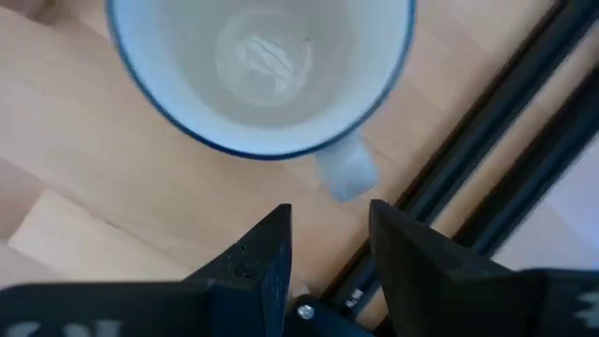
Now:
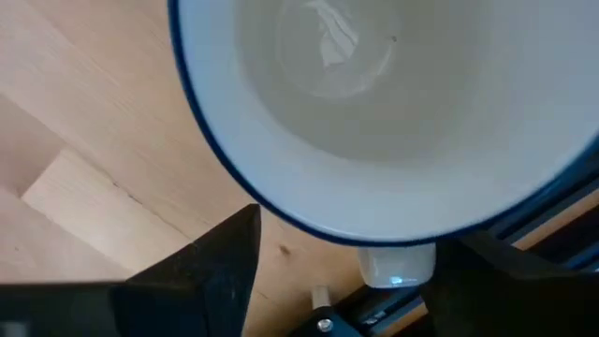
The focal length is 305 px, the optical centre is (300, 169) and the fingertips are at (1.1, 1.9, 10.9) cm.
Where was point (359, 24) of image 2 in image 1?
[284, 42]
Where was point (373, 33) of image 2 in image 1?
[293, 42]
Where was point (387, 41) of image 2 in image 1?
[304, 44]
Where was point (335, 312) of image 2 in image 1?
[316, 299]
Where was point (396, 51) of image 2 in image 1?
[312, 46]
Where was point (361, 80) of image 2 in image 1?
[298, 79]
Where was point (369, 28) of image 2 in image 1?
[290, 41]
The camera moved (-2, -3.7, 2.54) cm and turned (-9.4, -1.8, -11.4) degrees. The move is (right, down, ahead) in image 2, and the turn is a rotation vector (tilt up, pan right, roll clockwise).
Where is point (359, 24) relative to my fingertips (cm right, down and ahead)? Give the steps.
Same point in image 1: (284, 42)
Lens distortion: small
With the camera's turn undone = (284, 42) rotated by (9.4, 1.8, 11.4) degrees = (325, -21)
Parallax in y = -21 - 24 = -45 px
Pixels from centre = -21 - 169 = -190 px
Depth = (focal length * move down - pixels from centre * move ahead) / parallax = (305 * (-3.7) - (-190) * 2.54) / (-45) = (-1128.5 - (-482.6)) / (-45) = -645.9 / (-45) = 14.4 cm
Right of the camera = (x - centre x) * depth / focal length = (359 - 300) * 14.4 / 305 = 2.8 cm
Down from the camera = (y - centre y) * depth / focal length = (24 - 169) * 14.4 / 305 = -6.8 cm
From the fingertips = (right, down, depth) - fingertips = (2.8, -6.8, 14.4) - (1.1, 1.9, 10.9) = (1.7, -8.7, 3.5) cm
Would closing now pinch that exact spot? no
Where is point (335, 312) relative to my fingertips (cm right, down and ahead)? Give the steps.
Same point in image 1: (316, 299)
Lens distortion: small
With the camera's turn undone = (316, 299) rotated by (9.4, 1.8, 11.4) degrees = (305, 245)
Parallax in y = 245 - 312 = -67 px
Pixels from centre = 245 - 169 = 76 px
Depth = (focal length * move down - pixels from centre * move ahead) / parallax = (305 * (-3.7) - 76 * 2.54) / (-67) = (-1128.5 - 193.04) / (-67) = -1321.54 / (-67) = 19.7 cm
Right of the camera = (x - centre x) * depth / focal length = (335 - 300) * 19.7 / 305 = 2.3 cm
Down from the camera = (y - centre y) * depth / focal length = (312 - 169) * 19.7 / 305 = 9.2 cm
From the fingertips = (right, down, depth) - fingertips = (2.3, 9.2, 19.7) - (1.1, 1.9, 10.9) = (1.2, 7.3, 8.8) cm
Would closing now pinch that exact spot? no
